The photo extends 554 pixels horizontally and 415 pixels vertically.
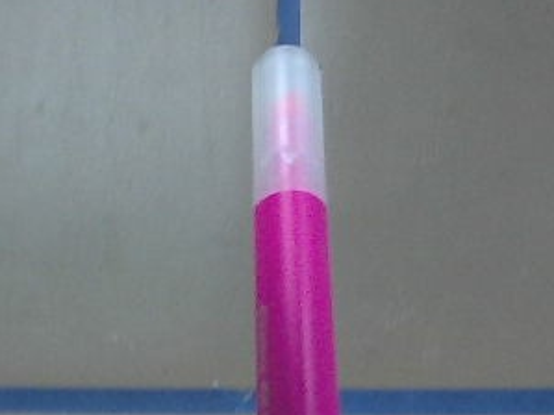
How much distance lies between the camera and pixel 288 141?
0.601ft

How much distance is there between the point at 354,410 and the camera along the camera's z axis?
365 millimetres

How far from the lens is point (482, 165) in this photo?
0.375 metres

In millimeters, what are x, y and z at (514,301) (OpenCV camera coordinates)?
(99, 39, 365)

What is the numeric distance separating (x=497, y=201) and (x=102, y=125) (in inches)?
7.08

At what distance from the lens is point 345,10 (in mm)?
393

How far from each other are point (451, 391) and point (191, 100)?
0.563 feet

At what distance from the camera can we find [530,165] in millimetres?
373

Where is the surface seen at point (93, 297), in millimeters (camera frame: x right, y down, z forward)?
(-83, 41, 386)

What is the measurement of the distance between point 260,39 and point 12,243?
14.8 centimetres

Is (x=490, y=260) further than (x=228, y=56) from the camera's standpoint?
No

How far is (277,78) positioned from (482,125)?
0.204 metres

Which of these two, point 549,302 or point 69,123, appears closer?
point 549,302

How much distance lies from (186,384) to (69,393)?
0.176ft

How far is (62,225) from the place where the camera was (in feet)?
1.288

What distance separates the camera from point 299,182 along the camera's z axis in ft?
0.577

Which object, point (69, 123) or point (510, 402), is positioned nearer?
point (510, 402)

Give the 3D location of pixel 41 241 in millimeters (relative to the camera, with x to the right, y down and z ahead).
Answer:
(-108, 16, 392)

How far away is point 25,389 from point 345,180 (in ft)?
0.564

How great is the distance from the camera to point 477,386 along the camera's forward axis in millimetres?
361

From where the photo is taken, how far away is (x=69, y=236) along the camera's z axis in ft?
1.284
